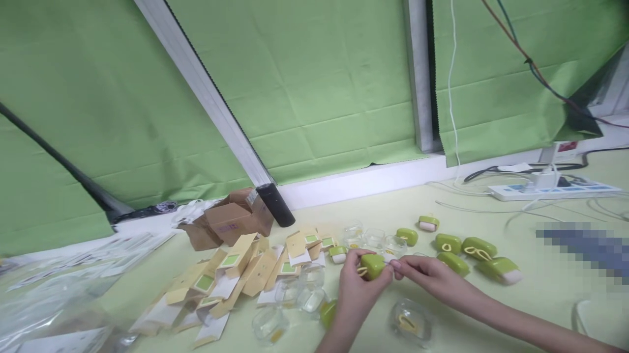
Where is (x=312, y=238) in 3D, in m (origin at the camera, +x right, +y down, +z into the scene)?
(-0.005, 0.235, 0.454)

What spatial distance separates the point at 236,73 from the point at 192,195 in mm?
749

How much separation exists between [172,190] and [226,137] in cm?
52.6

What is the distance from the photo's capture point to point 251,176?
0.72 m

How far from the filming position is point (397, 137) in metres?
0.66

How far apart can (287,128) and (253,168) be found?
270mm

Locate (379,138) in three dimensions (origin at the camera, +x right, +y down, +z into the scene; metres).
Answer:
(0.274, -0.212, 0.649)

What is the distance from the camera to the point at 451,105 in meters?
0.52

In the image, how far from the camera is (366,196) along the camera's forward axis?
2.181ft

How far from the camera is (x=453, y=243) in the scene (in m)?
0.32

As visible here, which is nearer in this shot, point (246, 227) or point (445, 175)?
point (246, 227)

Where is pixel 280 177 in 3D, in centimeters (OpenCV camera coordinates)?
(-16.2, 0.3, 76.8)

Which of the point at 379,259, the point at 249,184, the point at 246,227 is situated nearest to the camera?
the point at 379,259

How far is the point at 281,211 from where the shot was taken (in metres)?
0.57

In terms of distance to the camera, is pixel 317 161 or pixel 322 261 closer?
pixel 322 261

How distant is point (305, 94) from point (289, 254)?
2.259ft

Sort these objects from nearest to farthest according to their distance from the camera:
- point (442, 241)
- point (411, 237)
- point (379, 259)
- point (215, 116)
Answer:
1. point (379, 259)
2. point (442, 241)
3. point (411, 237)
4. point (215, 116)

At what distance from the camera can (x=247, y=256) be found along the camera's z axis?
1.438 feet

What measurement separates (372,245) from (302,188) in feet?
1.32

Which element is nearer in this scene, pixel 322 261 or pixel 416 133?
pixel 322 261

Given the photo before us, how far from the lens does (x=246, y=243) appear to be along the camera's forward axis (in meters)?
0.42

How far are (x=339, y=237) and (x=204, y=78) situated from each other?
0.82m

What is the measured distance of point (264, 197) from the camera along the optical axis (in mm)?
548
